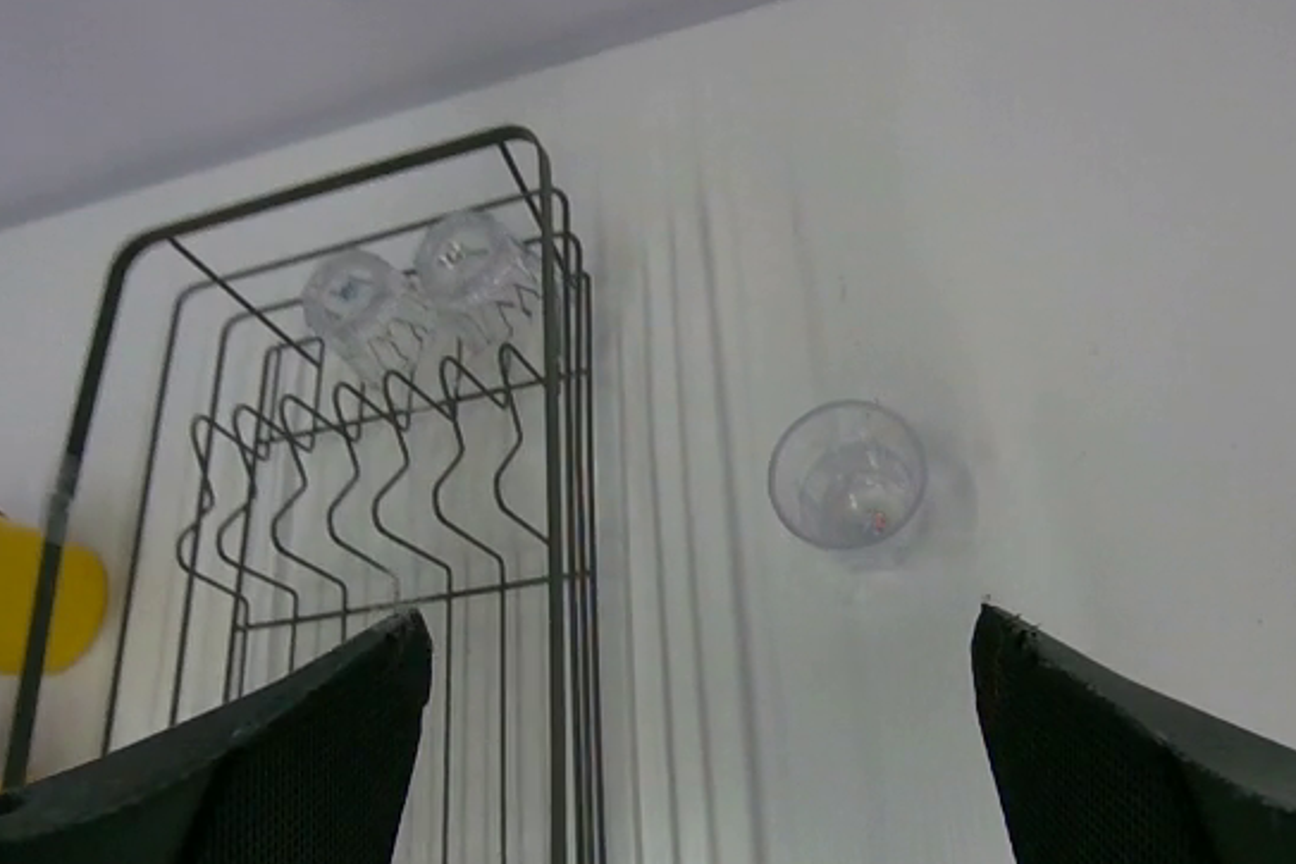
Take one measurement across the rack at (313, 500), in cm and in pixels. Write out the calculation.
Physical size ≈ 25.2 cm
Edges: (37, 611), (595, 596)
Apparent size = √((595 − 37)² + (611 − 596)²) = 558 px
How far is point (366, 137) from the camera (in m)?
0.625
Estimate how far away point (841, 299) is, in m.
0.477
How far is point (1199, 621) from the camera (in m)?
0.379
